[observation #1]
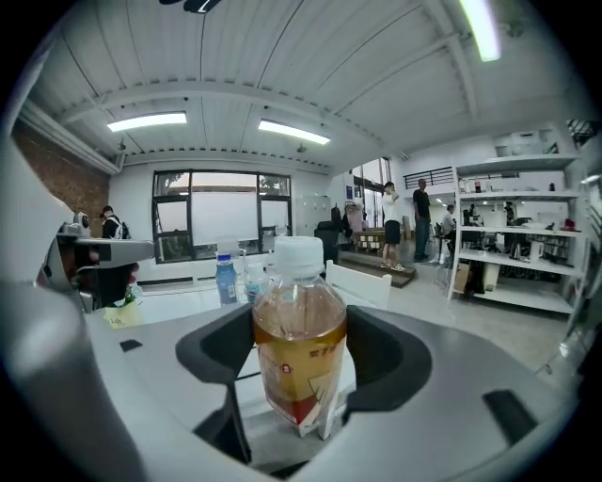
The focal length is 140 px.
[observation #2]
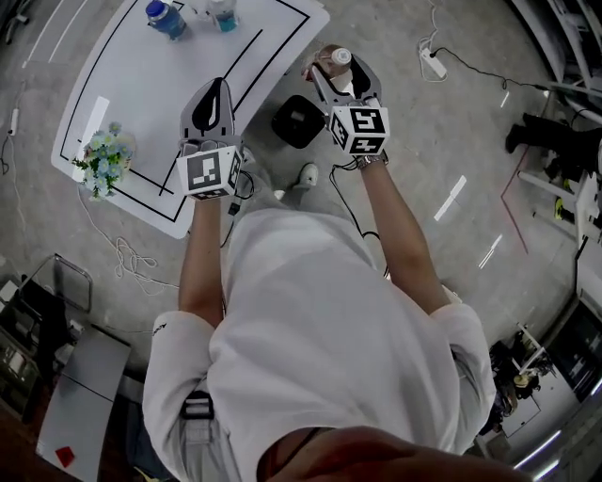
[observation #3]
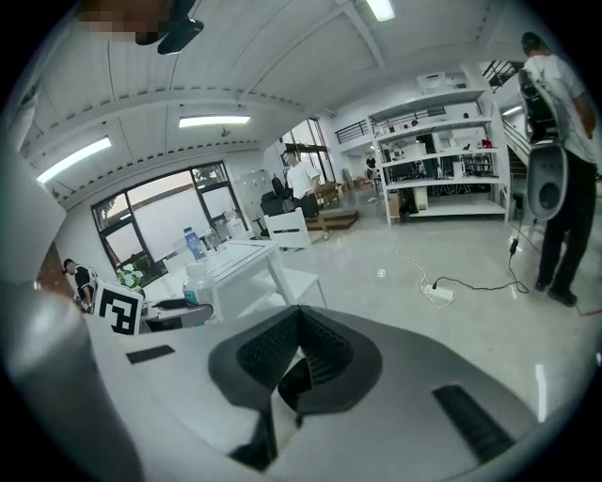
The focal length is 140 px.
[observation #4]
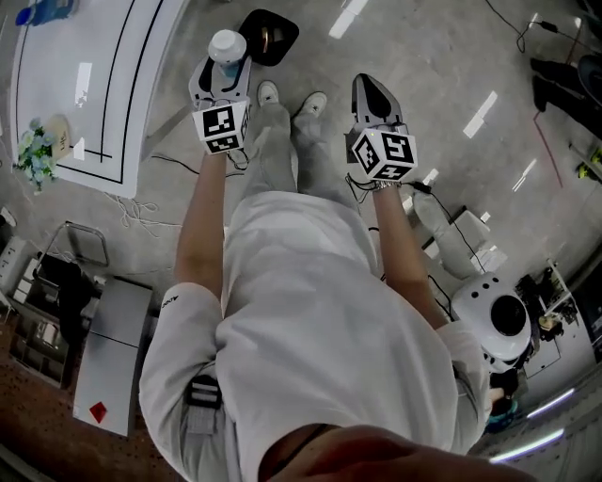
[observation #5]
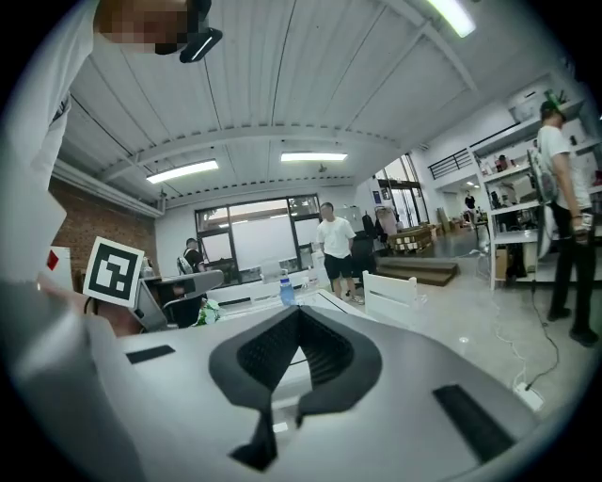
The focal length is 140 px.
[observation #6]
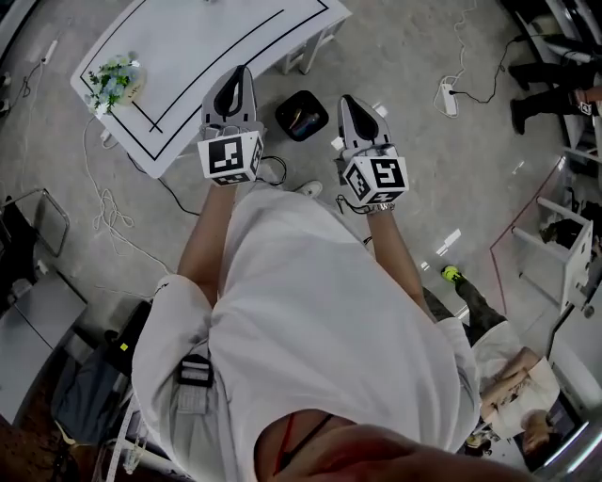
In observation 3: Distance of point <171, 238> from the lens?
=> It's roughly 8.9 ft from the lens.
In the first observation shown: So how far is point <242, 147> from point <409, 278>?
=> 14.2 ft or so.
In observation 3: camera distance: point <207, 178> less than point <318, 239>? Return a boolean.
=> False
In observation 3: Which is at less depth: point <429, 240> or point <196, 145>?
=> It looks like point <429, 240> is nearer.
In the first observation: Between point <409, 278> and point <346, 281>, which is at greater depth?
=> Point <409, 278> lies farther out.
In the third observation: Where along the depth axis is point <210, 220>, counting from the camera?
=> Somewhere near 11.2 ft.
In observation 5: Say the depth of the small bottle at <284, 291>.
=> Around 1.9 ft.
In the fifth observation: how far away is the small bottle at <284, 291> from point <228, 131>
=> Somewhere around 7.3 ft.
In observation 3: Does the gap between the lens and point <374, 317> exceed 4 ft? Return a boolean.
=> False
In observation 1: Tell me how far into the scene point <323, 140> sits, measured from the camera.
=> About 6.9 ft.
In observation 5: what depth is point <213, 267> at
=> About 11.3 ft.
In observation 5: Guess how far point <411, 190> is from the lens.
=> The depth is 16.2 ft.
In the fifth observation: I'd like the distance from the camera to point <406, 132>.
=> The camera is 6.9 ft from point <406, 132>.
